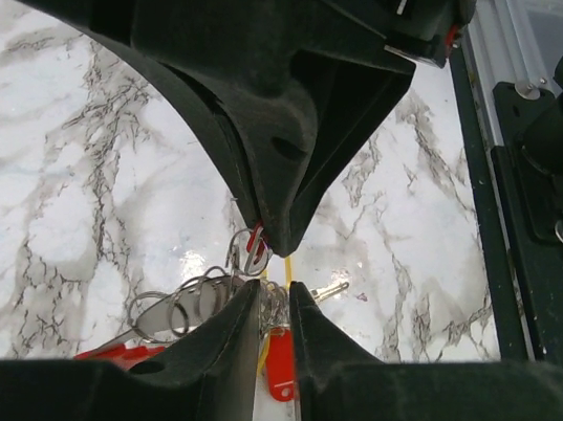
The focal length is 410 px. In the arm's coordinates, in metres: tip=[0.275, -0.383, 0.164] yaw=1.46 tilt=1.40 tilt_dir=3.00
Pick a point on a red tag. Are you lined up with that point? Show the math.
Red tag: pixel (281, 349)
Where the gripper would land if it went straight down: (253, 375)
Gap right in the image ≈ 0.017 m
Gap up in the image ≈ 0.014 m
Image right, in the arm's axes = (cos(yaw), sin(yaw)) = (cos(1.46), sin(1.46)) = (0.111, 0.994)
Image up, in the arm's axes = (-sin(yaw), cos(yaw)) = (-0.994, 0.111)
Move = gap right × image right + gap up × image up = 0.017 × (0.111, 0.994) + 0.014 × (-0.994, 0.111) = (-0.012, 0.018) m
Target = tip + move = (0.275, -0.383) + (-0.012, 0.018) = (0.263, -0.365) m
Length of the move = √((-0.012)² + 0.018²) = 0.022 m
Lined up (within 0.02 m)? 0.022 ≥ 0.02, so no
